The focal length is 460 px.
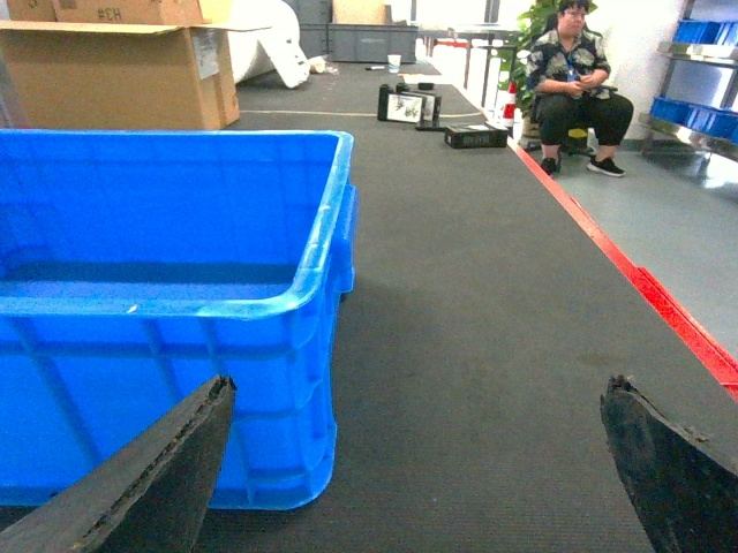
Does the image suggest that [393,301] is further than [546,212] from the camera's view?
No

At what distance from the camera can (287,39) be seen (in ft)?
5.905

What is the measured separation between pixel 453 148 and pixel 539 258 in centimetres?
55.4

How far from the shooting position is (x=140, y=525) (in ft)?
0.223

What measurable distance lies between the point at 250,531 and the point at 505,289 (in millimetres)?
386

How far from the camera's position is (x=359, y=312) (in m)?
0.506

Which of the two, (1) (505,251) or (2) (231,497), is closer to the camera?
(2) (231,497)

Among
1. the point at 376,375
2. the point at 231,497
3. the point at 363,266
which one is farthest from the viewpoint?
the point at 363,266

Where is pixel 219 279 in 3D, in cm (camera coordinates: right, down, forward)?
(-18.2, -0.7, 53.2)

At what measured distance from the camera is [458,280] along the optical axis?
1.877ft

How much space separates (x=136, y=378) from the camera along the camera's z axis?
0.784ft

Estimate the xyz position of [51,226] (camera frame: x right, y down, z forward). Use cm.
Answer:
(-38.2, -7.0, 53.7)

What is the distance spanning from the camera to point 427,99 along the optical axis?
131.1 centimetres

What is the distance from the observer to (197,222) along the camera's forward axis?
53.0cm

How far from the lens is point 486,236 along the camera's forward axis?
692 mm

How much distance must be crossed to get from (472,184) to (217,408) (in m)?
0.853

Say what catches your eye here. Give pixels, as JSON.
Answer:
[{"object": "seated person", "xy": [577, 81]}]

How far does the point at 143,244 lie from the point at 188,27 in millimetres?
699
